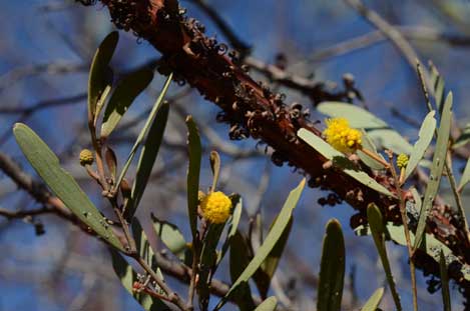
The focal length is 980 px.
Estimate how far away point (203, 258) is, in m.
0.201
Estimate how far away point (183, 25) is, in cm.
21.0
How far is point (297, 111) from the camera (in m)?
0.218
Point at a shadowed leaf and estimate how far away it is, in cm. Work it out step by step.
Location: (62, 182)
Edge pixels: (14, 126), (122, 250)
Size in pixels = sqrt((122 - 14)**2 + (250 - 126)**2) = 164 px
Real size ~ 3.2 cm
Distance = focal length * real size / size in pixels = 980 * 3.2 / 164 = 19.1 cm
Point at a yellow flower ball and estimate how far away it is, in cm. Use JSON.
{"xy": [342, 135], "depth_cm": 20.1}
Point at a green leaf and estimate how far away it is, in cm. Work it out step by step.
Location: (435, 167)
Edge pixels: (415, 247), (451, 93)
Size in pixels = sqrt((451 - 415)**2 + (247 - 93)**2) = 158 px
Real size ~ 3.1 cm
Distance = focal length * real size / size in pixels = 980 * 3.1 / 158 = 19.2 cm
